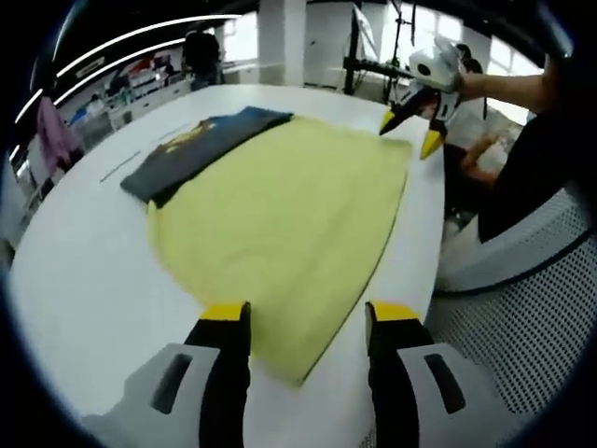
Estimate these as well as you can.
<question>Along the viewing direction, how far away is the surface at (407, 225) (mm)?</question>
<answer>~186 millimetres</answer>
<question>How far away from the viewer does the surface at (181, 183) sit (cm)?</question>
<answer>~22.1 centimetres</answer>
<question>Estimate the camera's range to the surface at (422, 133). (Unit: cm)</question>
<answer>~37.7 centimetres</answer>
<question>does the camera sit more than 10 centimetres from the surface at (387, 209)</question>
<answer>yes</answer>
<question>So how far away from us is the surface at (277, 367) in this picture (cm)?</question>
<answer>~10.0 centimetres</answer>
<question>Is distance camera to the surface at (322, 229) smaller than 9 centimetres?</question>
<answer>no</answer>
